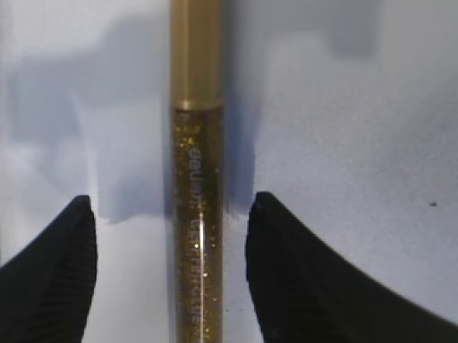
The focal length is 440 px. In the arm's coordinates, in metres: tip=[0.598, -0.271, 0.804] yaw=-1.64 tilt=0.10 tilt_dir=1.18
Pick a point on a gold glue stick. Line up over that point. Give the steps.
Gold glue stick: at (197, 185)
Spot straight below the gripper: (169, 206)
Gap right in the picture ≈ 0.007 m
Gap up in the picture ≈ 0.010 m
Picture right, in the arm's axes = (cos(yaw), sin(yaw)) = (cos(-1.64), sin(-1.64)) = (-0.069, -0.998)
Picture up, in the arm's axes = (-sin(yaw), cos(yaw)) = (0.998, -0.069)
Move = gap right × picture right + gap up × picture up = 0.007 × (-0.069, -0.998) + 0.010 × (0.998, -0.069) = (0.009, -0.008) m
Goal = tip + move = (0.598, -0.271) + (0.009, -0.008) = (0.607, -0.279) m
Distance to move = √(0.009² + (-0.008)²) = 0.012 m
Lined up before the move (within 0.02 m)? 0.012 < 0.02, so yes
